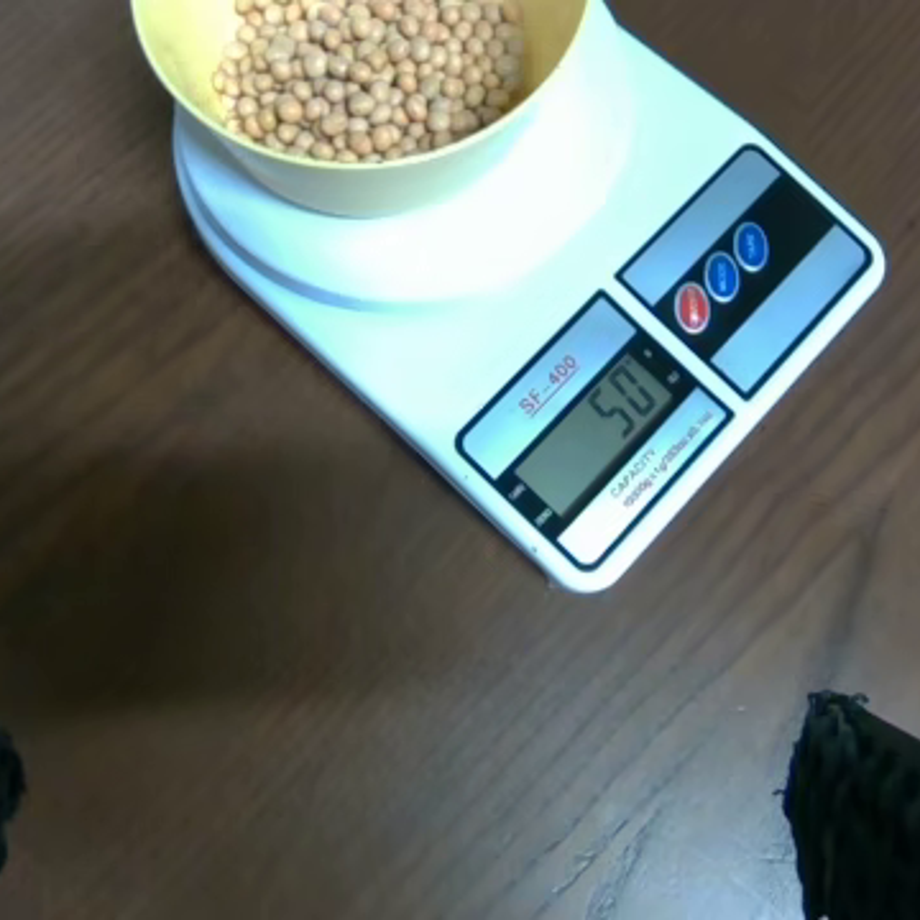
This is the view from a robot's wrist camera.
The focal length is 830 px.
Compute the distance along the gripper's forward axis from the finger tips to the display at x=624, y=405. Measure in inches. Round it.
6 inches
In the gripper frame, how far must I translate up or down so I'm aligned with the bowl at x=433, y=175? Measure in inches. Round it.
Up by 2 inches
How far forward, along the gripper's axis, is the bowl from the tips of the jaws? Measure in inches. Round it.
6 inches
Does the display at x=624, y=405 lie left or right of the jaws?
Right
